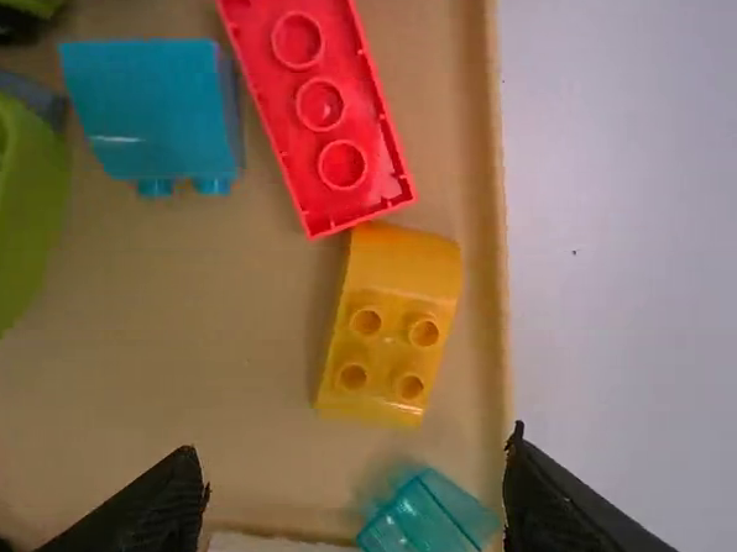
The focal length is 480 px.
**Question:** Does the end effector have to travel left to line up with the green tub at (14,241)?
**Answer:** yes

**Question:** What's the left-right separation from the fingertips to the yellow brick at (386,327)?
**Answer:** 0.9 centimeters right

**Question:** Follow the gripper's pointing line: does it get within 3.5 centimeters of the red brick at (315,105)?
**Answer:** no

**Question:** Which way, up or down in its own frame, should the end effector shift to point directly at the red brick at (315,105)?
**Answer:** up

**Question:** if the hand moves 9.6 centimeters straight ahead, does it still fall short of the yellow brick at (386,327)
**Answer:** no

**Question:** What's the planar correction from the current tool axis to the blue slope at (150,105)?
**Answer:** 4.5 centimeters left, 6.4 centimeters up

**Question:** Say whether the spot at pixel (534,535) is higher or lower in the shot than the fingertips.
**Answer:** lower

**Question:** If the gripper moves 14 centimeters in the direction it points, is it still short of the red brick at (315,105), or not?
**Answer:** no

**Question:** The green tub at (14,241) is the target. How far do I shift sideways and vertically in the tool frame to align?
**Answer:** 7.7 centimeters left, 3.6 centimeters up

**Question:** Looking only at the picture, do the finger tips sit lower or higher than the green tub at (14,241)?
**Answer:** lower

